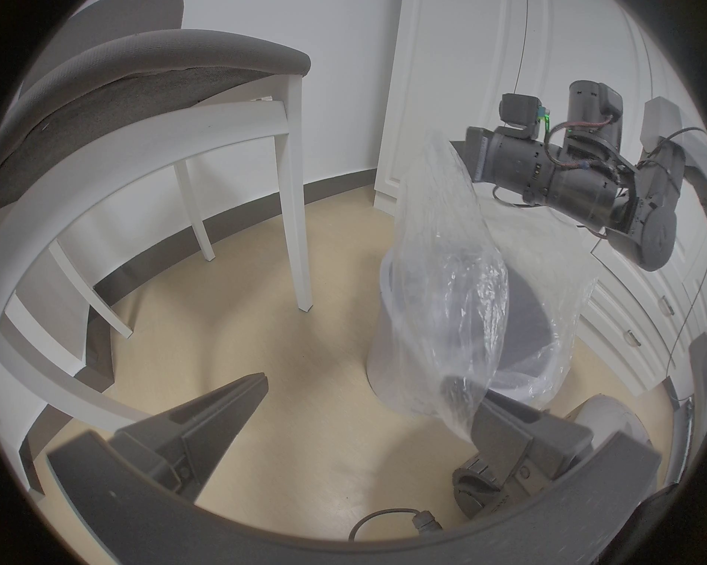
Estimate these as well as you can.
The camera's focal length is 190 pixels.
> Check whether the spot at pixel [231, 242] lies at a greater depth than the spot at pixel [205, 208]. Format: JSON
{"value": true}
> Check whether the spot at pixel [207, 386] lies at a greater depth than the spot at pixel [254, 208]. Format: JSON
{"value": false}
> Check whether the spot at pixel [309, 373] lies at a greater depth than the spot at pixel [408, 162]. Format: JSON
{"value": false}
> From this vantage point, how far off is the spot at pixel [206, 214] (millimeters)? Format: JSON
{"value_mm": 503}
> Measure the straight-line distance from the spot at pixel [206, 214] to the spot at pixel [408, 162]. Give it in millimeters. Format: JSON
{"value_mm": 716}
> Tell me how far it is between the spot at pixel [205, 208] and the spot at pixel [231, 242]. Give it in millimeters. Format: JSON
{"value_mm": 143}
